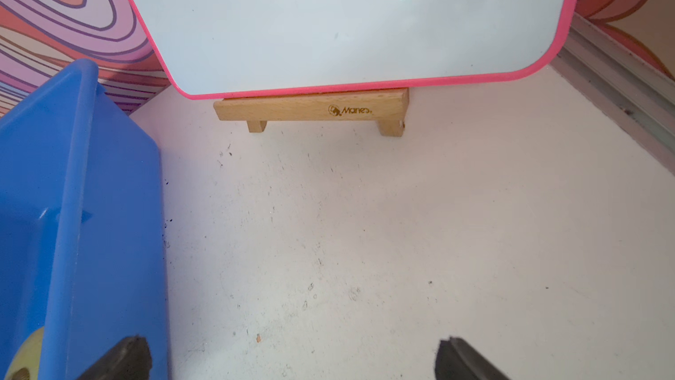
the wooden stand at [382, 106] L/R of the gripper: right
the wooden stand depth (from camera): 23.6 cm
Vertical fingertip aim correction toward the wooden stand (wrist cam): up
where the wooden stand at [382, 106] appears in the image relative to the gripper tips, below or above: above
